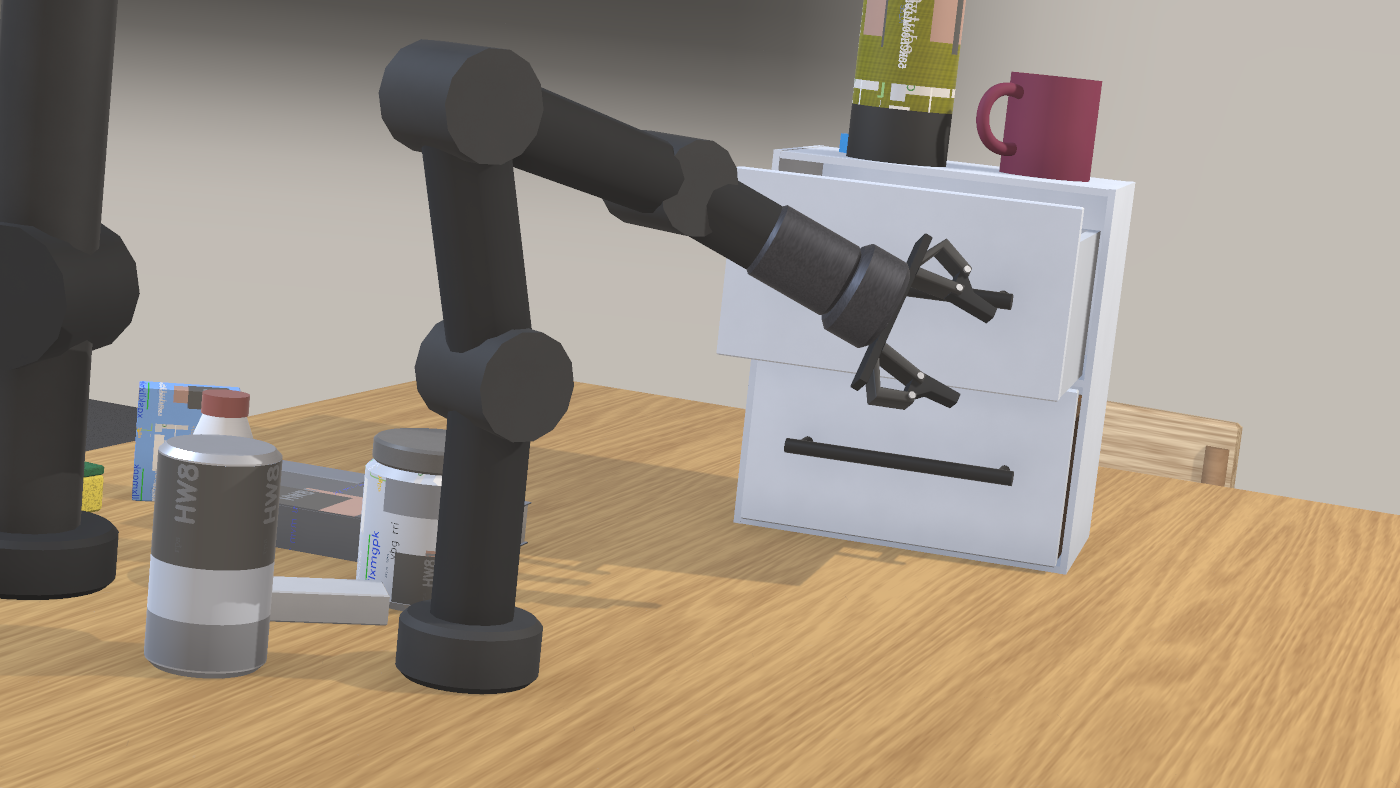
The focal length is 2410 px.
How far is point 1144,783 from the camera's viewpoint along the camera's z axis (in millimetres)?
1276

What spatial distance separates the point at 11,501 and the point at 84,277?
5.51 inches

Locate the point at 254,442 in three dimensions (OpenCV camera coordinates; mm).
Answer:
(-243, 26, 1314)

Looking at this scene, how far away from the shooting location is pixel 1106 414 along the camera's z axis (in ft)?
9.314

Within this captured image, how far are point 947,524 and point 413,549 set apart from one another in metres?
0.483

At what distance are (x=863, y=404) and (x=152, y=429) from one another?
0.516 meters

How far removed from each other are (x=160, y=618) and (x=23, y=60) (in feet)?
1.111

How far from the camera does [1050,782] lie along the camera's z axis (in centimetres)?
126.1

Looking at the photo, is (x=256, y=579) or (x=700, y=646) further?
(x=700, y=646)

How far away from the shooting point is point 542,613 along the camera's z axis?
150.1 centimetres

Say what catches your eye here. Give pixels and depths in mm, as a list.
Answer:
- block (329, 601): 1421 mm

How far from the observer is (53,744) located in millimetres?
1154

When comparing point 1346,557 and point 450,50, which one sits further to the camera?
point 1346,557

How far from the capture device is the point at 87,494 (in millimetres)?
1638

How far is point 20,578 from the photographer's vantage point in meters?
1.400

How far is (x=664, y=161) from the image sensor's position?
57.47 inches

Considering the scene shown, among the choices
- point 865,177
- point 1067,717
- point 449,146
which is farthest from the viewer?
point 865,177

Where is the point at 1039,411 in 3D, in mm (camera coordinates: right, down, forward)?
(248, 13, 1755)
